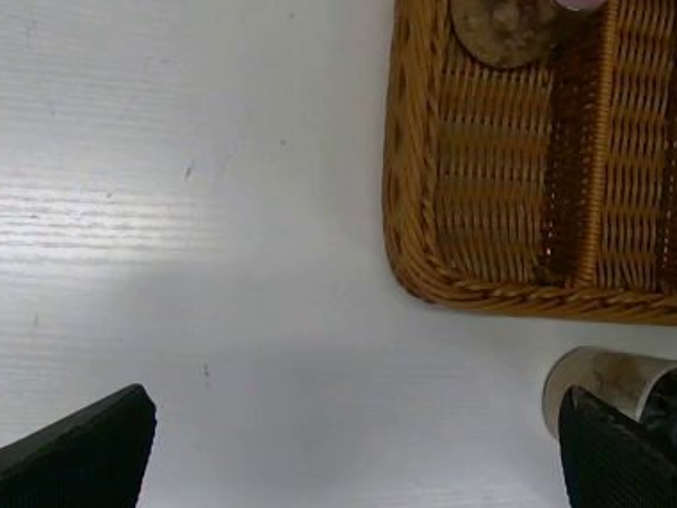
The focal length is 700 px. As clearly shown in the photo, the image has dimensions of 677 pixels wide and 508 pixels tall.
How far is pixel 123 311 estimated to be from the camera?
353mm

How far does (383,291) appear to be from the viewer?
388mm

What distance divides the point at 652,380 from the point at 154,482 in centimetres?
25.8

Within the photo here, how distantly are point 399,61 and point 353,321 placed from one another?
139 mm

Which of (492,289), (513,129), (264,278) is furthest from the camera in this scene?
(513,129)

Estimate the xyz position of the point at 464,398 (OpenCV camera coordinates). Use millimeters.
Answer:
(73, 84, 400)

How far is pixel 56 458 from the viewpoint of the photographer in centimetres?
10.5

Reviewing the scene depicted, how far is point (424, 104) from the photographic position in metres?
0.331

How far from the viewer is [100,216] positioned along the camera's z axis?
351 millimetres

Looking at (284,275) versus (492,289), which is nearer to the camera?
(492,289)

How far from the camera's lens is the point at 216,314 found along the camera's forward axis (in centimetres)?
36.4

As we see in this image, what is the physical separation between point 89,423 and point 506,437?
0.332 m

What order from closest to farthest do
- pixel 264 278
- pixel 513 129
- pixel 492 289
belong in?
1. pixel 492 289
2. pixel 264 278
3. pixel 513 129

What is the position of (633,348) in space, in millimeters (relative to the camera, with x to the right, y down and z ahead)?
(187, 60, 430)

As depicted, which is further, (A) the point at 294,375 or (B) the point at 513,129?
(B) the point at 513,129

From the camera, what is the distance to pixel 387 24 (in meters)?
0.391

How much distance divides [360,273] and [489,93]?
4.93 inches

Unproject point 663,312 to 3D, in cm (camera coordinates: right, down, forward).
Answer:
(17.5, 3.1, 36.5)

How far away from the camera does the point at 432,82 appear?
33.7 cm

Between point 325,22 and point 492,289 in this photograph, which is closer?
point 492,289

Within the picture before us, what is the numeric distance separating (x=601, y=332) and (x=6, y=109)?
13.72 inches

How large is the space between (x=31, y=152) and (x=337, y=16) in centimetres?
16.9

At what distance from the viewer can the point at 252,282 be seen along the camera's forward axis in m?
0.370
